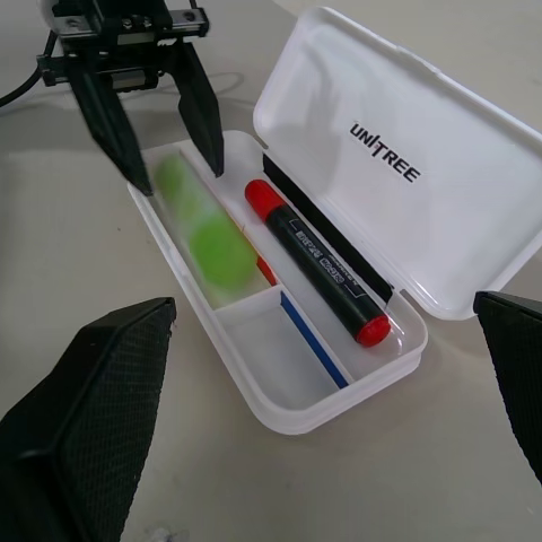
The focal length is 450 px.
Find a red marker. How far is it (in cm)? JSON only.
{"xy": [361, 316], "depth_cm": 20.3}
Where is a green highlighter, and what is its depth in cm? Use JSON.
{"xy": [221, 251], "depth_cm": 24.0}
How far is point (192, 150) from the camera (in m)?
0.29
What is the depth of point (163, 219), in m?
0.26
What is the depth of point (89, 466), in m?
0.06
